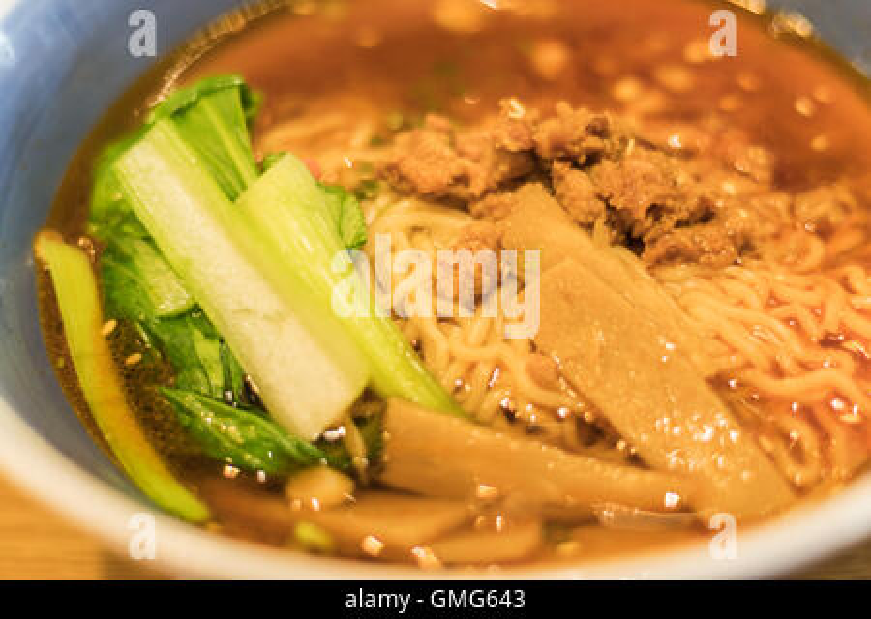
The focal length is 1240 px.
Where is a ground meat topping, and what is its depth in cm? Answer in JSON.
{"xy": [618, 180], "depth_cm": 24.4}
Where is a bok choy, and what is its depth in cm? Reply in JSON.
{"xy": [246, 265], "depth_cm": 23.1}
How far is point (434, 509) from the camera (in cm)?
21.7
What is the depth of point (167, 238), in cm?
23.3
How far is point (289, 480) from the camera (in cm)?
22.2
